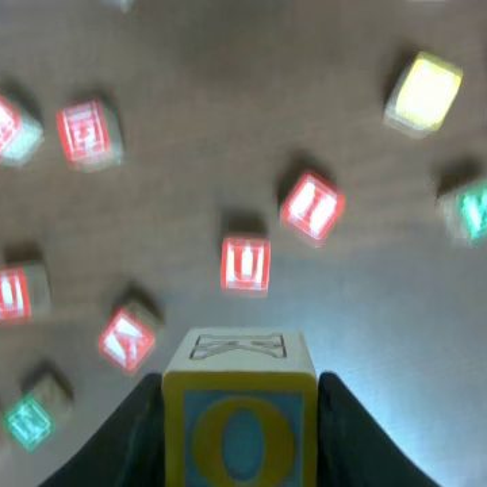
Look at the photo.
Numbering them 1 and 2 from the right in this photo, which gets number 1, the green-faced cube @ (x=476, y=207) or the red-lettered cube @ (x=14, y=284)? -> The green-faced cube.
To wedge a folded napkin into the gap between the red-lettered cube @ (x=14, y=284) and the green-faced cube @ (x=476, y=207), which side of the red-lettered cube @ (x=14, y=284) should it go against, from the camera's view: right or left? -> Right.
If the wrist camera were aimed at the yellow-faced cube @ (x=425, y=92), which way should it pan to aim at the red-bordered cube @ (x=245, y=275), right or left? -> Left.
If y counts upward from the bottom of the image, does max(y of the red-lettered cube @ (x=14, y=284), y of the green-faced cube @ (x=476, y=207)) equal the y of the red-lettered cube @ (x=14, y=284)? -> No.
